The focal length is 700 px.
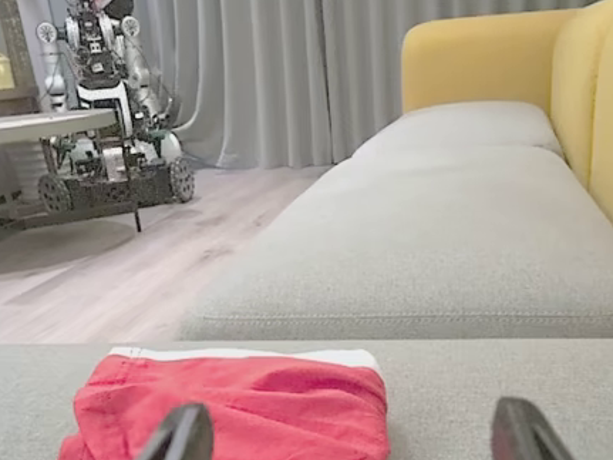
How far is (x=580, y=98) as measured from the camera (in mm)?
1791

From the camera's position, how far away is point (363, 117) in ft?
13.466

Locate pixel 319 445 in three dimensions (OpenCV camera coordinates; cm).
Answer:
(0.6, 10.0, 31.8)

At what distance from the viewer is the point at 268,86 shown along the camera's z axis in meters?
4.199

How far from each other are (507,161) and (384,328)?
795mm

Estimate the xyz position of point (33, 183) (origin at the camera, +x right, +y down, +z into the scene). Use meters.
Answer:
(-1.384, -0.224, 3.736)

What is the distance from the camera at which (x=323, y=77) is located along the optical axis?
4.116 m

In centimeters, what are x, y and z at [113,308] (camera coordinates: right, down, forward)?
(-53.1, 21.8, 194.9)

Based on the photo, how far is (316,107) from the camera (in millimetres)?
4150

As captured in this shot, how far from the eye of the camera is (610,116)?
137.4cm

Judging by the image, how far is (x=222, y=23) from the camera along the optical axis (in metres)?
4.188

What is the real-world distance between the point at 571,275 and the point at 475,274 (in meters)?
0.103

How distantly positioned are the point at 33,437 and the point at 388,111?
3.749m

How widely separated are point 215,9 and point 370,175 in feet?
10.094

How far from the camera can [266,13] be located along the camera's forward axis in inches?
161.77

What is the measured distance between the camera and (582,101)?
69.45 inches
